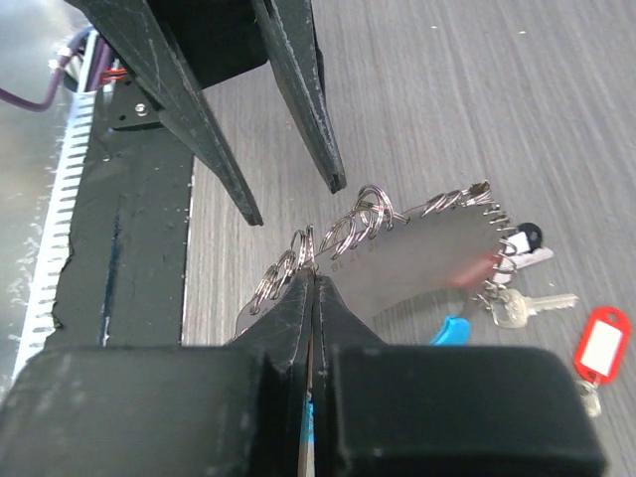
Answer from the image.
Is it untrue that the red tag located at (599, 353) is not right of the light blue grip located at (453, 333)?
yes
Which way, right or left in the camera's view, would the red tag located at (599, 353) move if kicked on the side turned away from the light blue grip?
left
